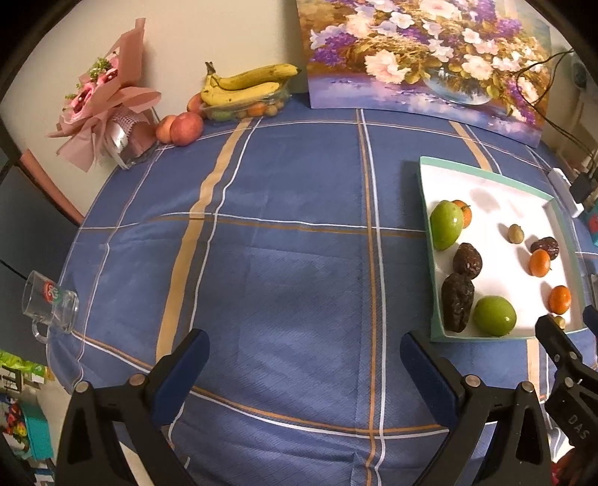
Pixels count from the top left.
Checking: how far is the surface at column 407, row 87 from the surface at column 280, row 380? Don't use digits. Fifty centimetres.
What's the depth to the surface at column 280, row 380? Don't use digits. Nineteen centimetres.
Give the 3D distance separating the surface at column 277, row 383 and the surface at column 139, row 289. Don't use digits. Twenty-two centimetres.
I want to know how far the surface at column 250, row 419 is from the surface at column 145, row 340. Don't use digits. Sixteen centimetres.
